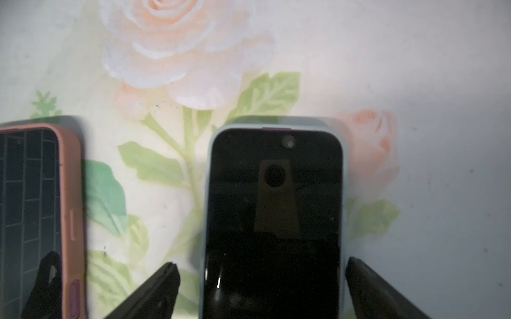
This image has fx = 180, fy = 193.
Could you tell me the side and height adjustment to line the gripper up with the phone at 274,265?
Right by 0.8 cm, up by 0.2 cm.
